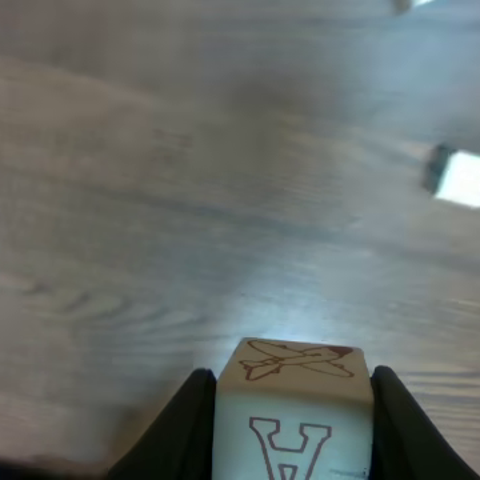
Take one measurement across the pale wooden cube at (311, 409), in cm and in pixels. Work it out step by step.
Physical size ~ 2.9 cm
Opposite edges: (215, 409), (372, 409)
Size in the image = 372 - 215 = 157 px
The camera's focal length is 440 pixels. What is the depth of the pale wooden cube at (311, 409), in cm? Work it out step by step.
Distance = focal length * physical size / size in the image = 440 * 2.9 / 157 = 8.1 cm
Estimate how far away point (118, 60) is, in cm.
28.2
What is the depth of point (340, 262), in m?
0.321
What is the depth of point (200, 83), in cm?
28.4
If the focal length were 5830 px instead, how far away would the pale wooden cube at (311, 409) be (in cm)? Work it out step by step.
Distance = focal length * physical size / size in the image = 5830 * 2.9 / 157 = 107.7 cm
